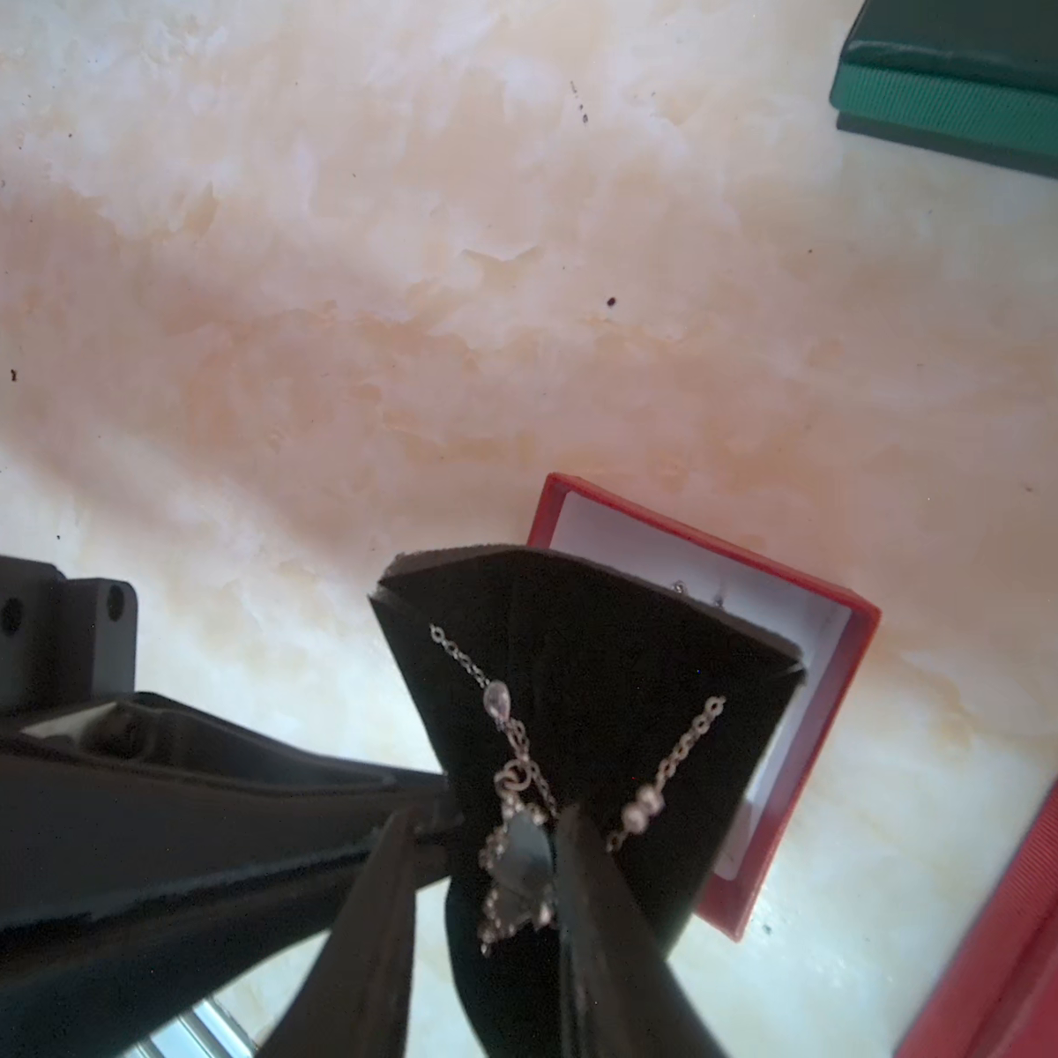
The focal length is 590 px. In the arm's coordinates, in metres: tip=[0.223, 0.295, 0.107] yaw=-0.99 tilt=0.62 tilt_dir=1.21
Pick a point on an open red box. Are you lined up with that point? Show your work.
Open red box: at (815, 731)
Spot straight below the gripper: (600, 696)
Gap right in the picture ≈ 0.056 m
Gap up in the picture ≈ 0.000 m
Picture right, in the arm's axes = (cos(yaw), sin(yaw)) = (cos(-0.99), sin(-0.99)) = (0.549, -0.836)
Picture up, in the arm's axes = (-sin(yaw), cos(yaw)) = (0.836, 0.549)
Move = gap right × picture right + gap up × picture up = 0.056 × (0.549, -0.836) + 0.000 × (0.836, 0.549) = (0.031, -0.047) m
New position = tip + move = (0.223, 0.295) + (0.031, -0.047) = (0.254, 0.248) m
Distance to move = √(0.031² + (-0.047)²) = 0.056 m
Lined up (within 0.02 m)? 0.056 ≥ 0.02, so no
